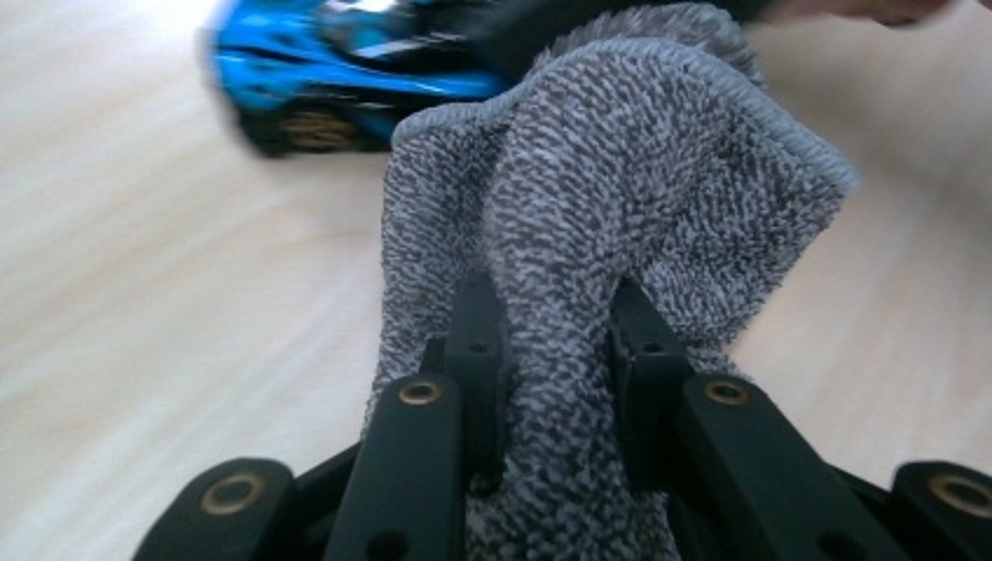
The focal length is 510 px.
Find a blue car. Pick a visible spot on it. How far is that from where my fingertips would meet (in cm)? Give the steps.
Where the fingertips would meet: pixel (539, 314), depth ~ 11.4 cm
Blue car: pixel (333, 66), depth ~ 14.3 cm
Forward = object depth - fingertip depth = 14.3 - 11.4 = 2.9 cm
Right of the fingertips ~ -5.6 cm
Down from the fingertips ~ -6.8 cm
Straight-line distance = sqrt(forward**2 + right**2 + down**2) = sqrt(2.9**2 + (-5.6)**2 + (-6.8)**2) = 9.3 cm
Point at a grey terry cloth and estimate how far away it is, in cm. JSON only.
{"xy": [635, 169], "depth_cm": 8.0}
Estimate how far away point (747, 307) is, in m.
0.09
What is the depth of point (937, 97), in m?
0.21
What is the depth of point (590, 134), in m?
0.08
